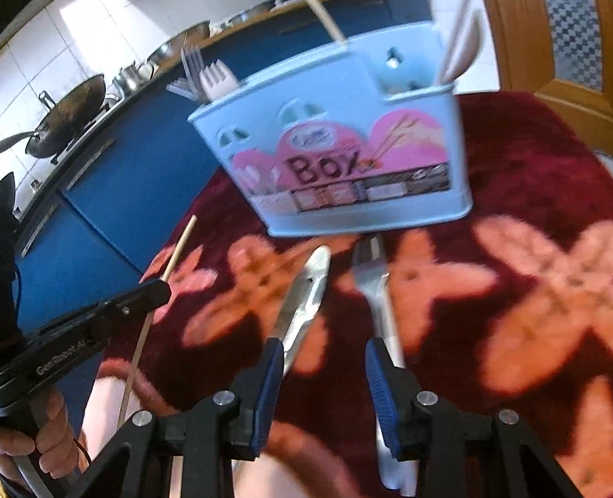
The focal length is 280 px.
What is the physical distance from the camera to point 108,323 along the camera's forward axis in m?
0.125

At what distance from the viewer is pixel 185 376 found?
0.193m

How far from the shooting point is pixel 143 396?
197 millimetres

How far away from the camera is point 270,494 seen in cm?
11.1

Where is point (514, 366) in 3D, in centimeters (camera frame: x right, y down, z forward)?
(10.6, 5.8, 10.5)

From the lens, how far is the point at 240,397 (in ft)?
0.260

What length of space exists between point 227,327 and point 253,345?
0.034 metres

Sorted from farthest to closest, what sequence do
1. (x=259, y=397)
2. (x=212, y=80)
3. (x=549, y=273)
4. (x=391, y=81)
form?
(x=212, y=80) → (x=391, y=81) → (x=549, y=273) → (x=259, y=397)

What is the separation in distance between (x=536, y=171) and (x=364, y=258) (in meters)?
0.189

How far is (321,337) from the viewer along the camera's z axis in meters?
0.170

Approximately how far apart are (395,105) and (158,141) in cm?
59.8

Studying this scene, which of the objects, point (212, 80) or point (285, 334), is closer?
point (285, 334)

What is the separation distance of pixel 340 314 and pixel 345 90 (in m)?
0.139

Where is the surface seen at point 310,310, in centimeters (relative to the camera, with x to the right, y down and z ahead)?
(0.3, 4.1, 18.7)

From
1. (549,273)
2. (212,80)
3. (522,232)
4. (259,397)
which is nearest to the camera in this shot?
(259,397)

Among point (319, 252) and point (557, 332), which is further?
point (319, 252)

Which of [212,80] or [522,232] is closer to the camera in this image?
[522,232]

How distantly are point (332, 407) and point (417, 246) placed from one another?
0.126 meters

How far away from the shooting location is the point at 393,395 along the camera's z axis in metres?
0.078

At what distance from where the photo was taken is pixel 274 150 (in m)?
0.191

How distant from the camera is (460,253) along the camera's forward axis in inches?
6.85

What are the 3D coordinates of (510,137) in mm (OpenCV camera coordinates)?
(220, -130, 232)

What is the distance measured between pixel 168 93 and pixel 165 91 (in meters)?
0.011
